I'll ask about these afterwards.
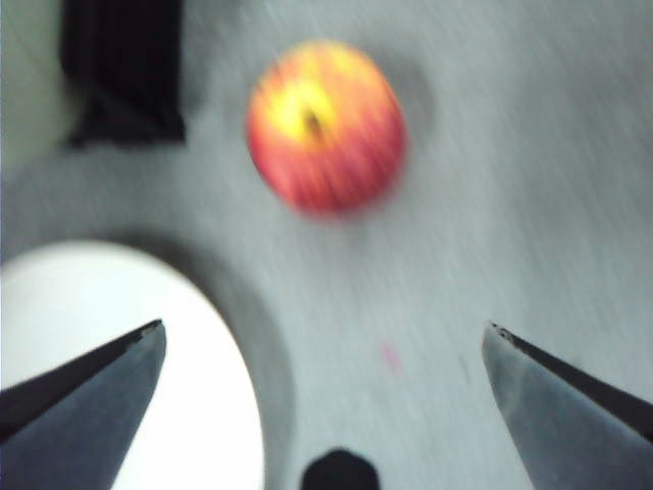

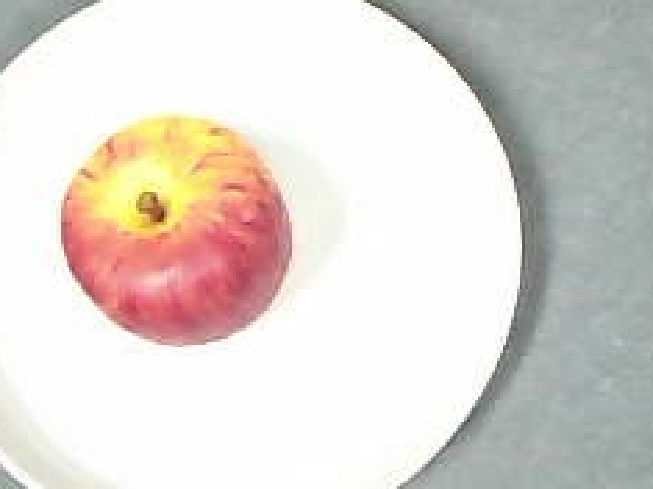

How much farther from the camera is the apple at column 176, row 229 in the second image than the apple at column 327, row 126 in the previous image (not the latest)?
7.5 in

